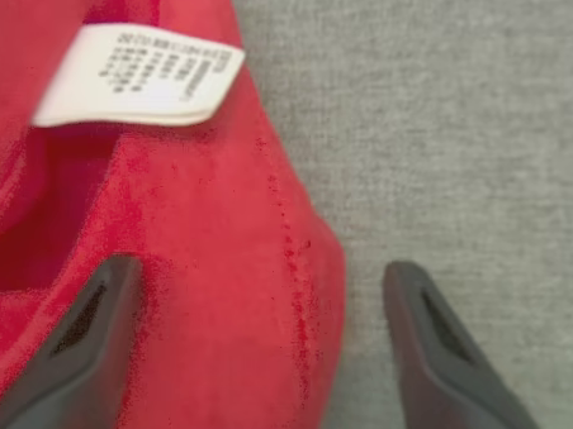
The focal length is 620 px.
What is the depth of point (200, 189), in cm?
10.6
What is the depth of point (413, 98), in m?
0.124
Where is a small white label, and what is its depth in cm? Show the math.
Pixel: (143, 74)
Edge pixels: (55, 74), (236, 74)
Apparent size = 236 - 55 = 181 px
Real size ~ 3.2 cm
Depth = focal length * real size / apparent size = 620 * 3.2 / 181 = 11.0 cm
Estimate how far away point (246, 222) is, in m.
0.107
